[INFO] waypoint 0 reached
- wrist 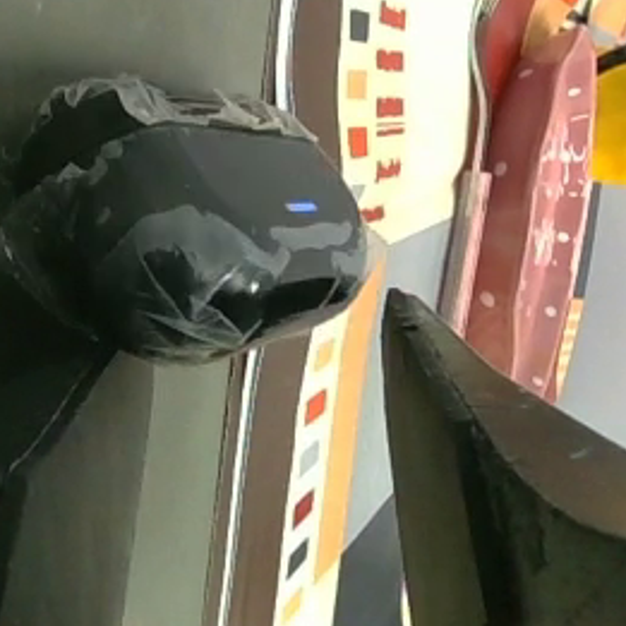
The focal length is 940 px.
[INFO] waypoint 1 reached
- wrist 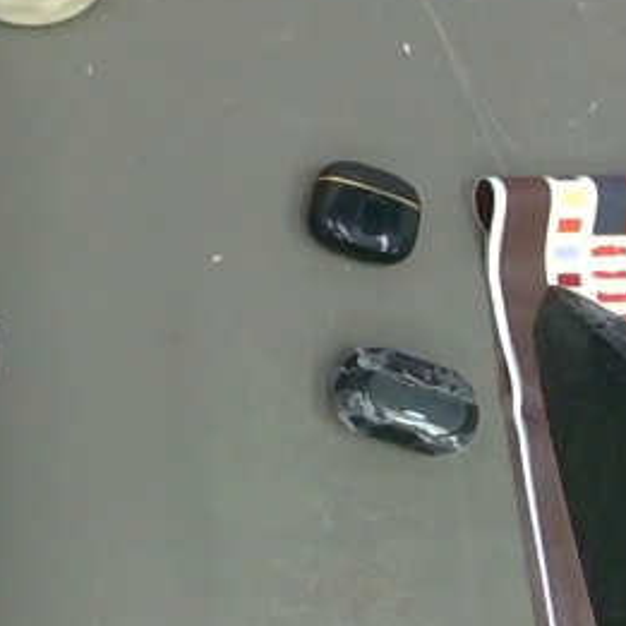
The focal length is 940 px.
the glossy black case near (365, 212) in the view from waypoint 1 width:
5cm
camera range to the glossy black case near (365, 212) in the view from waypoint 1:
43cm
